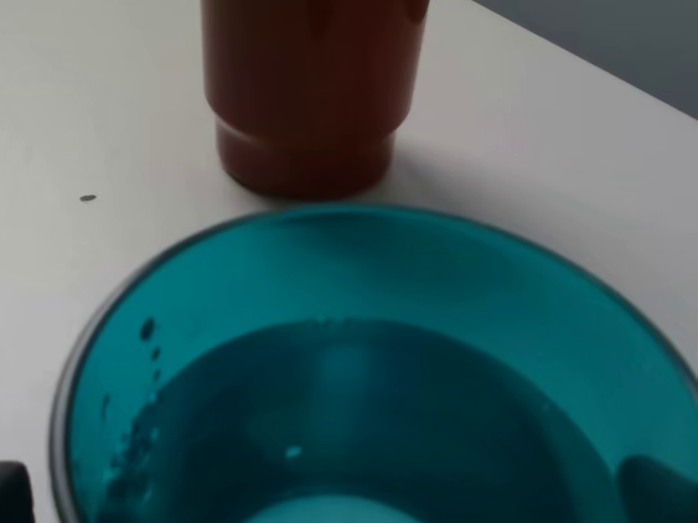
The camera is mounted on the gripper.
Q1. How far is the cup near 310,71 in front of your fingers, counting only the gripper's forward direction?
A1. about 15.1 cm

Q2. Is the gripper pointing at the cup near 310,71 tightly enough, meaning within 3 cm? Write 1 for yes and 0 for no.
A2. 0

